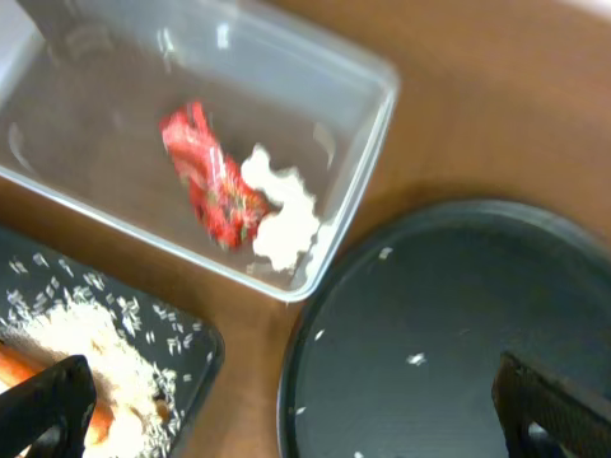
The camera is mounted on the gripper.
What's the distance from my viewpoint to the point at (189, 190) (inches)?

13.9 in.

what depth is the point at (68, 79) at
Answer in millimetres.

375 mm.

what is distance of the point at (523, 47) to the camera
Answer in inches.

17.1 in.

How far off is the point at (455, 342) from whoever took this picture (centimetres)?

37.0 cm.

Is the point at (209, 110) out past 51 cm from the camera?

No.

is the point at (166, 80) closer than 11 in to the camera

No.

